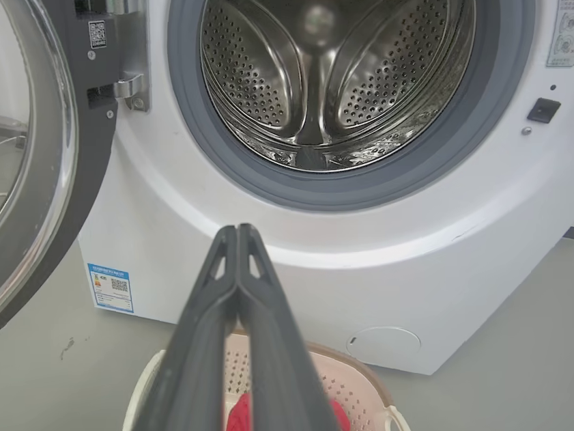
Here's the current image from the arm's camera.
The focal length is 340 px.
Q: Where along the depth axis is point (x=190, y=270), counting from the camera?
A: Roughly 485 millimeters
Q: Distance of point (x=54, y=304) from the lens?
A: Roughly 577 millimeters
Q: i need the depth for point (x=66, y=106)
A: Roughly 186 millimeters
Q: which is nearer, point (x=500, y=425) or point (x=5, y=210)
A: Point (x=5, y=210)
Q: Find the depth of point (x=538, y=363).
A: Roughly 712 millimeters
